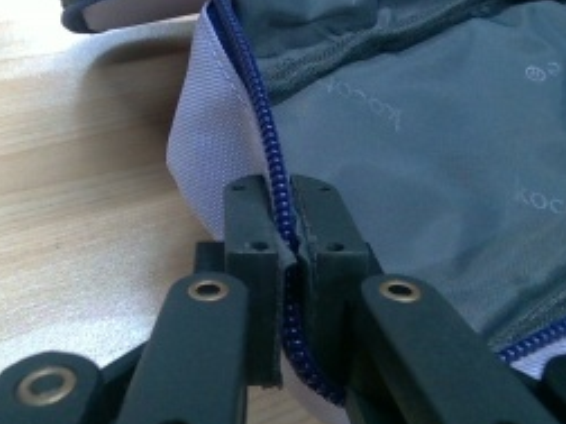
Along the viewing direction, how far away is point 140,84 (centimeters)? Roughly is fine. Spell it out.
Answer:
twenty centimetres
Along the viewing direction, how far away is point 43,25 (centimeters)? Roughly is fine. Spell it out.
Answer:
twenty centimetres
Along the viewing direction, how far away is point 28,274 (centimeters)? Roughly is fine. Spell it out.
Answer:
fourteen centimetres
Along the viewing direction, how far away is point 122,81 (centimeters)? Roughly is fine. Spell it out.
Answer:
nineteen centimetres
